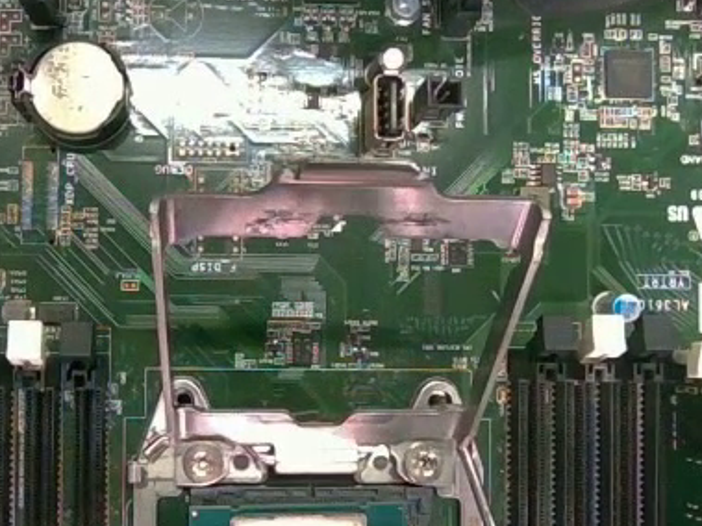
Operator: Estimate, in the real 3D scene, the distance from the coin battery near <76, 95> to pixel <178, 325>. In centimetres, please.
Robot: roughly 5.4 cm
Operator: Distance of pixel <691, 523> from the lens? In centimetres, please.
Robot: roughly 15.6 cm
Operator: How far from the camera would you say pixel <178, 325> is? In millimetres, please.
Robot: roughly 157 mm
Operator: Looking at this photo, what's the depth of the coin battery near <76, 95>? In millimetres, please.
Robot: roughly 154 mm
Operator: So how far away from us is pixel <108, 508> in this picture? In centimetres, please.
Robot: roughly 14.9 cm
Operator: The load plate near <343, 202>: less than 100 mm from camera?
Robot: no
